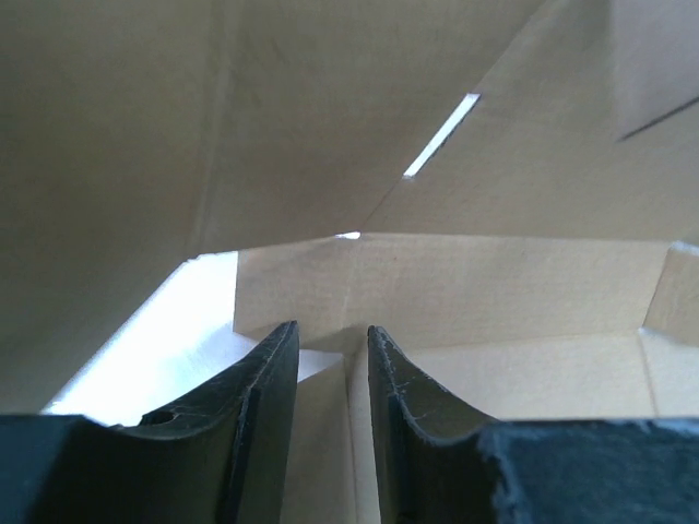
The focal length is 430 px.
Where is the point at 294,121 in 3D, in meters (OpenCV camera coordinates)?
(-0.012, -0.028, 0.084)

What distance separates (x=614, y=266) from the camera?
202 mm

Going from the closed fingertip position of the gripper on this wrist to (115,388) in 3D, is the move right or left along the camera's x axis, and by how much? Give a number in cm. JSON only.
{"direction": "left", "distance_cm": 8.5}

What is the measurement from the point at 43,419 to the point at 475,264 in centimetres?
15.1

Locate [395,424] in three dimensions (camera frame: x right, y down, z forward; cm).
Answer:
(0.7, 2.6, 7.0)

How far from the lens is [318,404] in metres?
0.158

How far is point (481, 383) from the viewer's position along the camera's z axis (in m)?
0.178

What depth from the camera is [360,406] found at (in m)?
0.166

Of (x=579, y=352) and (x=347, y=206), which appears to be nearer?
(x=347, y=206)

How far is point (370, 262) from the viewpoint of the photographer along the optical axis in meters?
0.148

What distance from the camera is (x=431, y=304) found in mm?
163

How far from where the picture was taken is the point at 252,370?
101mm

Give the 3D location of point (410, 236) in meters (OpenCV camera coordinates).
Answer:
(0.019, -0.010, 0.149)

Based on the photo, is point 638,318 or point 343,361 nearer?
point 343,361

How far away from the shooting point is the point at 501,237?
166mm

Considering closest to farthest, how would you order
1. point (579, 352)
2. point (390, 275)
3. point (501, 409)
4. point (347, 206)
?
point (347, 206)
point (390, 275)
point (501, 409)
point (579, 352)

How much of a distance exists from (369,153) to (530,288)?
0.113 m

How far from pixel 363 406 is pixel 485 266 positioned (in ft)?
0.239

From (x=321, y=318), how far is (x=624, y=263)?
0.498 feet

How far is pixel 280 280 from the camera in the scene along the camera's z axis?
0.145 metres

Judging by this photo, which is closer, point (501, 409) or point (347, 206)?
point (347, 206)

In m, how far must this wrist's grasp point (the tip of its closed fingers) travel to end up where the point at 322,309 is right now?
0.010

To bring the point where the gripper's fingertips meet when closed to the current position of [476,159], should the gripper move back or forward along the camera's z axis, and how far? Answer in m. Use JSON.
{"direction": "back", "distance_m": 0.030}

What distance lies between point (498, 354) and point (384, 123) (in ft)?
0.415

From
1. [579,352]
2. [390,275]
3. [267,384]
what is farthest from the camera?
[579,352]

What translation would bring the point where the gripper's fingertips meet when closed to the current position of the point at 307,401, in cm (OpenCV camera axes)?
(-1.0, 2.5, 0.7)

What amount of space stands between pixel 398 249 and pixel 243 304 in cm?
5.8
